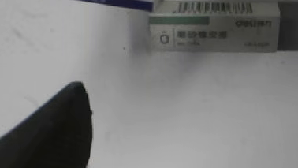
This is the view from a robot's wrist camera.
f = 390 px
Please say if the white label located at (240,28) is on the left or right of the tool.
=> Right
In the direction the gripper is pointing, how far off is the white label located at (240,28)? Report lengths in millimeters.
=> ~26mm
